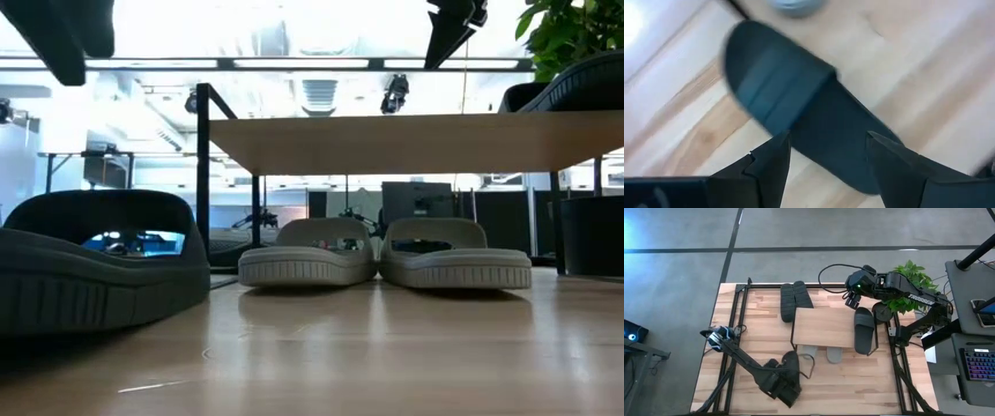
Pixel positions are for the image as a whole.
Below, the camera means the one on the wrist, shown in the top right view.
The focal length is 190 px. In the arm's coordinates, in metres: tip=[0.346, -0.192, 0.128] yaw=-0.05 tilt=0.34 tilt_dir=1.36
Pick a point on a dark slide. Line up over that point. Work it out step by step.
Dark slide: at (804, 127)
Where the gripper would land: (815, 121)
Offset right in the image: about -0.013 m
Offset up in the image: about -0.007 m
Image right, in the arm's axes = (cos(yaw), sin(yaw)) = (cos(-0.05), sin(-0.05)) = (0.999, -0.050)
Image up, in the arm's axes = (-sin(yaw), cos(yaw)) = (0.050, 0.999)
Move = offset right * image right + offset up * image up = -0.013 * (0.999, -0.050) + (-0.007) * (0.050, 0.999) = (-0.013, -0.006) m
New position = tip + move = (0.346, -0.192) + (-0.013, -0.006) = (0.333, -0.198) m
Length of the move = sqrt((-0.013)^2 + (-0.006)^2) = 0.014 m
Lined up before the move (within 0.02 m)? 0.014 < 0.02, so yes
